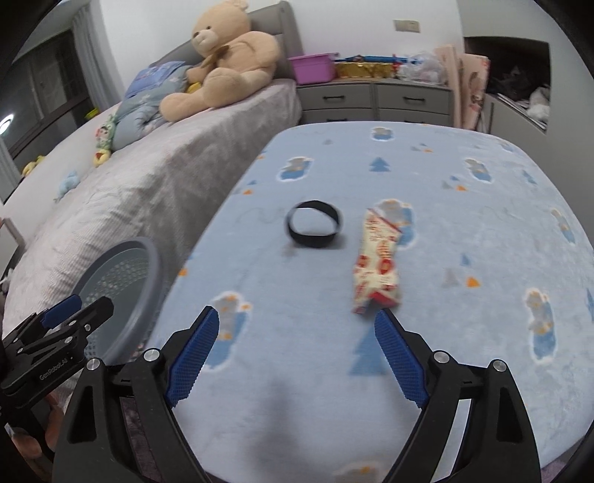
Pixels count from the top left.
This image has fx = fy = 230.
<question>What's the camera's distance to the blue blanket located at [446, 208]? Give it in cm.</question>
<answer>25.5 centimeters.</answer>
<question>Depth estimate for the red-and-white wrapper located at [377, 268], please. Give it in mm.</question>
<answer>188 millimeters.</answer>
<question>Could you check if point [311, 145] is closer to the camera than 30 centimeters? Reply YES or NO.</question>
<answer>NO.</answer>
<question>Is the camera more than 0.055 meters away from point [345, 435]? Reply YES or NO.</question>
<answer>YES.</answer>
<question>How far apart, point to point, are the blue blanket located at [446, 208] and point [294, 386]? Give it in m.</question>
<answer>0.277 meters.</answer>
